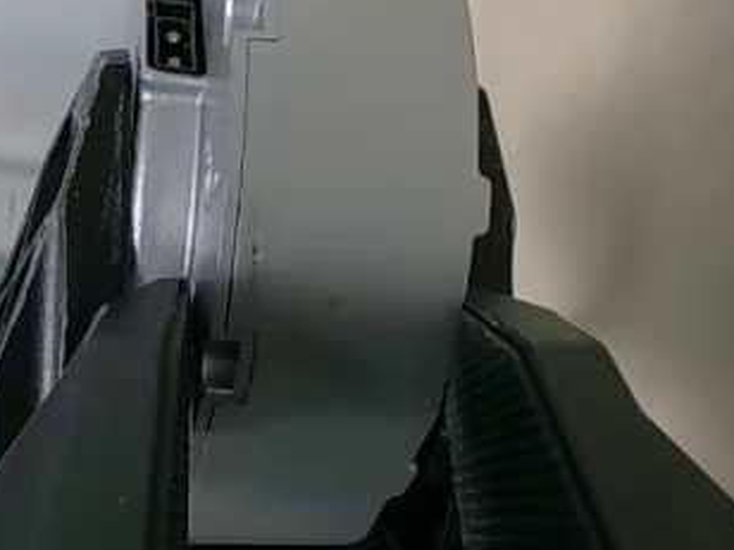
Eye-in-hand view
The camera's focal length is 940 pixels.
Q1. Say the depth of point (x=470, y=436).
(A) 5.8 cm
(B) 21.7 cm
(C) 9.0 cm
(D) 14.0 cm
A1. C

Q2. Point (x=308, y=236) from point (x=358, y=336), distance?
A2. 1.1 cm.

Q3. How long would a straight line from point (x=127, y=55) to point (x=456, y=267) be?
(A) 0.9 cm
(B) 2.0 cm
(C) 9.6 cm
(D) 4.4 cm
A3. D

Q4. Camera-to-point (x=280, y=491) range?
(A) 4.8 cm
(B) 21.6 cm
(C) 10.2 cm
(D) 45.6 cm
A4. C

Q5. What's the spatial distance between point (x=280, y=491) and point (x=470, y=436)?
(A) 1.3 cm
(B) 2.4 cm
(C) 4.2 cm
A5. B

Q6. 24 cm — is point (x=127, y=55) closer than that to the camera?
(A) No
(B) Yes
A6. B

